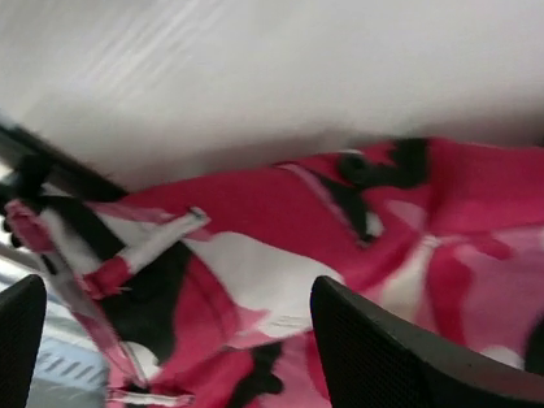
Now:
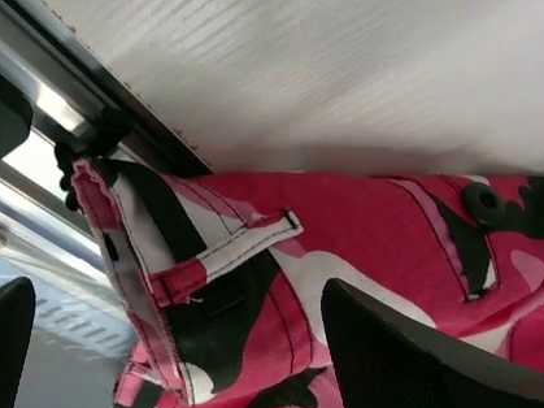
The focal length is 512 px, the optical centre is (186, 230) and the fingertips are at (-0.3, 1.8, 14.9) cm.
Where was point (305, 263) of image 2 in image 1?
[214, 244]
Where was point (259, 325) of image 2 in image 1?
[182, 299]
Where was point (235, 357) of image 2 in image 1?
[168, 330]
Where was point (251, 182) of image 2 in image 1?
[160, 193]
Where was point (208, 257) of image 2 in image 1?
[127, 253]
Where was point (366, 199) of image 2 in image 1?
[256, 184]
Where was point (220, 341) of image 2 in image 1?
[152, 319]
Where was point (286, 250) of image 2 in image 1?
[195, 237]
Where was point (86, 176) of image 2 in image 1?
[19, 212]
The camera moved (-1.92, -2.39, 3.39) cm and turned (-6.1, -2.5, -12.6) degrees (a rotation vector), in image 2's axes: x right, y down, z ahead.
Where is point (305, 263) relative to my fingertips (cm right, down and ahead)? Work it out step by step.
In image 1: (214, 244)
Lens distortion: small
Corrected for the turn = (214, 244) rotated by (6.1, 2.5, 12.6) degrees = (239, 198)
Disparity in x = 239 - 305 = -66 px
Pixels from centre = 239 - 186 = 53 px
Depth = (focal length * move right - pixels from centre * move ahead) / disparity = (512 * (-1.92) - 53 * 3.39) / (-66) = (-983.04 - 179.67) / (-66) = -1162.71 / (-66) = 17.6 cm
Right of the camera = (x - centre x) * depth / focal length = (305 - 186) * 17.6 / 512 = 4.1 cm
Down from the camera = (y - centre y) * depth / focal length = (263 - 230) * 17.6 / 512 = 1.1 cm
Offset = (right, down, depth) - fingertips = (4.1, 1.1, 17.6) - (-0.3, 1.8, 14.9) = (4.4, -0.7, 2.7) cm
If I closed now, would that point be between the fingertips? no
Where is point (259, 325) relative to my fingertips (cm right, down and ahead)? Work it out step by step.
In image 1: (182, 299)
Lens distortion: small
Corrected for the turn = (182, 299) rotated by (6.1, 2.5, 12.6) degrees = (195, 244)
Disparity in y = 244 - 325 = -81 px
Pixels from centre = 244 - 230 = 14 px
Depth = (focal length * move down - pixels from centre * move ahead) / disparity = (512 * (-2.39) - 14 * 3.39) / (-81) = (-1223.68 - 47.46) / (-81) = -1271.14 / (-81) = 15.7 cm
Right of the camera = (x - centre x) * depth / focal length = (259 - 186) * 15.7 / 512 = 2.2 cm
Down from the camera = (y - centre y) * depth / focal length = (325 - 230) * 15.7 / 512 = 2.9 cm
Offset = (right, down, depth) - fingertips = (2.2, 2.9, 15.7) - (-0.3, 1.8, 14.9) = (2.5, 1.1, 0.8) cm
If I closed now, would that point be between the fingertips? maybe
